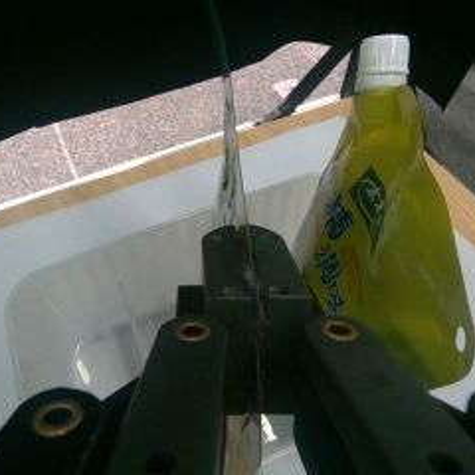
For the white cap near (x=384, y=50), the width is 2 cm.
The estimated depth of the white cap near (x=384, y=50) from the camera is 18 cm.
